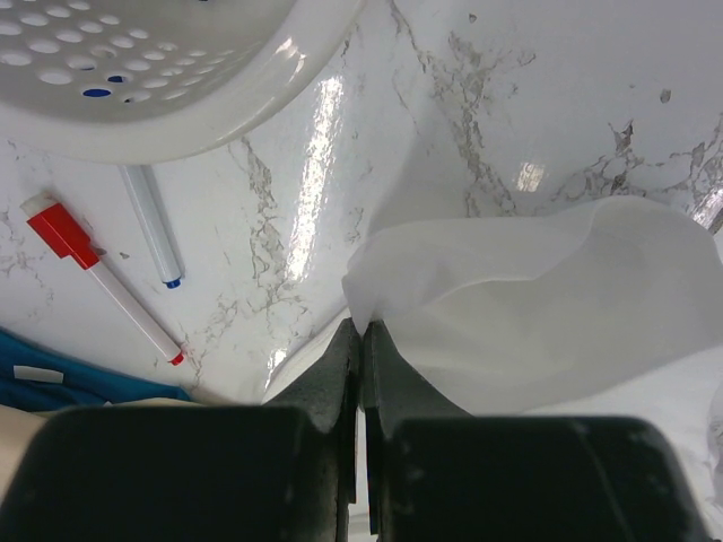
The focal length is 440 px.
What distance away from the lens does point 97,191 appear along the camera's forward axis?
21.4cm

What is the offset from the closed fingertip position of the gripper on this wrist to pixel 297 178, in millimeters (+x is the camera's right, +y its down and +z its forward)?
(-30, -61, 50)

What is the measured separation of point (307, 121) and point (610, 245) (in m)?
0.14

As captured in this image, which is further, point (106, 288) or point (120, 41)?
point (106, 288)

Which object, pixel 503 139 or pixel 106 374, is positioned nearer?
pixel 503 139

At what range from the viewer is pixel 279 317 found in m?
0.24

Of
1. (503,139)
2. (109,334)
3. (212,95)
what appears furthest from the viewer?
(109,334)

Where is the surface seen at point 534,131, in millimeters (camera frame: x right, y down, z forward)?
(68, -57, 179)

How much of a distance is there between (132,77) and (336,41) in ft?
0.25

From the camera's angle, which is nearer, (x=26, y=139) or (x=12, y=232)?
(x=26, y=139)

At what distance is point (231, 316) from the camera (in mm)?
243

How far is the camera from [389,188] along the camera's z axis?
0.20 metres

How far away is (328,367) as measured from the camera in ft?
0.32

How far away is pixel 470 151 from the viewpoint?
0.18m

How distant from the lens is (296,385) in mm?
88

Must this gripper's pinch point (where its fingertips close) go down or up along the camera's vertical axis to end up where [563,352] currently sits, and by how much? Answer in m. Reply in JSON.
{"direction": "down", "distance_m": 0.022}

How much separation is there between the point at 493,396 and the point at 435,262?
0.292ft

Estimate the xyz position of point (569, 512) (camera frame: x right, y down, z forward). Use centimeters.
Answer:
(1.3, 1.6, 2.9)

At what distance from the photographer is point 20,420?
0.24m

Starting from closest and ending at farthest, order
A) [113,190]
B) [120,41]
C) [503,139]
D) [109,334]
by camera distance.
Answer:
[120,41]
[503,139]
[113,190]
[109,334]

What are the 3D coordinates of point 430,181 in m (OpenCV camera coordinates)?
(0.027, -0.040, 0.194)

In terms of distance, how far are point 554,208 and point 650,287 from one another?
63 mm

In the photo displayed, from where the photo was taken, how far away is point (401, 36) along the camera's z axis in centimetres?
16.7

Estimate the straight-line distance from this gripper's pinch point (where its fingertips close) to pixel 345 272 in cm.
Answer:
7.4

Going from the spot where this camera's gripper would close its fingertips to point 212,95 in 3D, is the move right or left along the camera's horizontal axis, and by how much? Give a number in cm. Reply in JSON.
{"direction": "left", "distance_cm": 3.4}

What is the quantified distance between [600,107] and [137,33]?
176mm

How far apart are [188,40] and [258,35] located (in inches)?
1.03
